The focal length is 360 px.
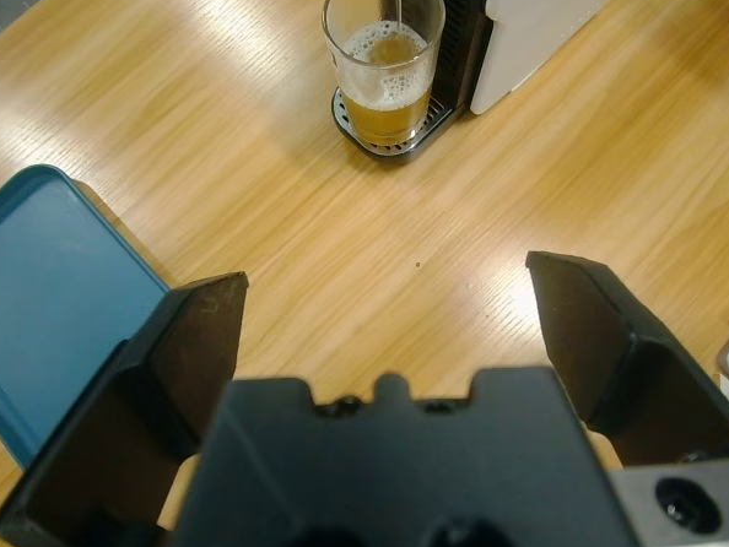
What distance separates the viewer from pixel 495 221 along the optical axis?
30.3 cm

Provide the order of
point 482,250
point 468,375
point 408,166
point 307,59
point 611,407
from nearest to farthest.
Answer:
point 611,407 < point 468,375 < point 482,250 < point 408,166 < point 307,59

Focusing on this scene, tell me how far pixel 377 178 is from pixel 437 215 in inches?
2.39

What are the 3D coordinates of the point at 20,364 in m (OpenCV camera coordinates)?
(-0.282, 0.075, 0.301)

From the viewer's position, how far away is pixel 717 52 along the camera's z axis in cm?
32.8

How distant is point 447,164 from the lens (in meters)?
0.318

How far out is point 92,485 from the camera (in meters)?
0.064

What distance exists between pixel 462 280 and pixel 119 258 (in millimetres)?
285

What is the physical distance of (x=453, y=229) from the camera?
11.98 inches

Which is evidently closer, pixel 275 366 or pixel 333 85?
pixel 275 366

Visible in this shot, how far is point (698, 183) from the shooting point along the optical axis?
0.299m

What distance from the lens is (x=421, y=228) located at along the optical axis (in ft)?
1.004

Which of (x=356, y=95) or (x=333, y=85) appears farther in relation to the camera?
(x=333, y=85)

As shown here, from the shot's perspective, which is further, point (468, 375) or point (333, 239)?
point (333, 239)

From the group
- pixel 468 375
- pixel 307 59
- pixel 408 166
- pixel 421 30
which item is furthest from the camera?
pixel 307 59

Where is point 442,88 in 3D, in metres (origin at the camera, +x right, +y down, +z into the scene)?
(0.061, -0.144, 0.293)

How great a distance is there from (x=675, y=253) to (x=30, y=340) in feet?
1.757

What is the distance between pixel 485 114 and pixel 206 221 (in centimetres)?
25.9

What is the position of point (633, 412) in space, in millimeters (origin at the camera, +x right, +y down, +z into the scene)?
(59, 30, 74)

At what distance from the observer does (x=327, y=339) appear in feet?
0.953

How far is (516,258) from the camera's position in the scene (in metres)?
0.295

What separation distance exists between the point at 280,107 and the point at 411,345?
240mm

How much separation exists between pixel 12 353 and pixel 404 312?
324 mm
